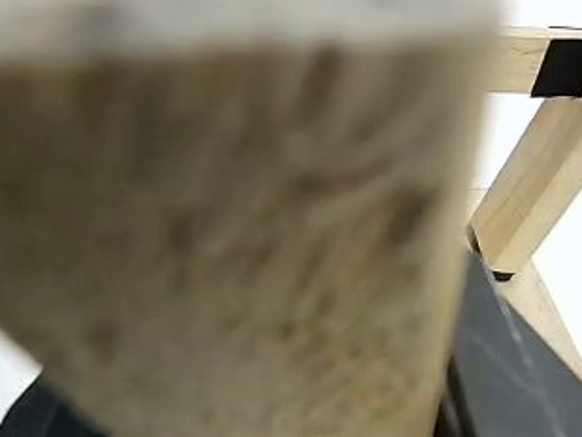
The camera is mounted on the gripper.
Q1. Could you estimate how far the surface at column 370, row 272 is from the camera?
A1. 0.048 meters

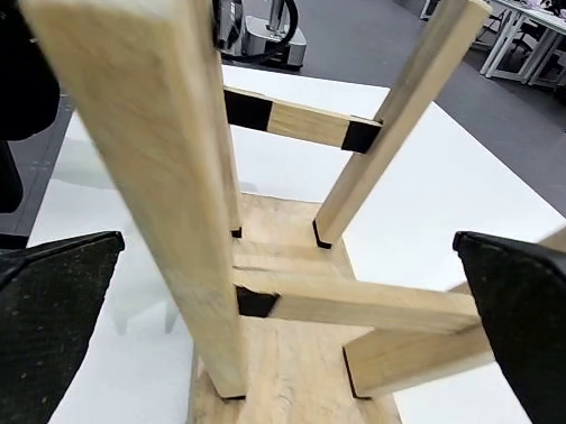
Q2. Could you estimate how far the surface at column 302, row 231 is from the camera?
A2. 0.357 meters

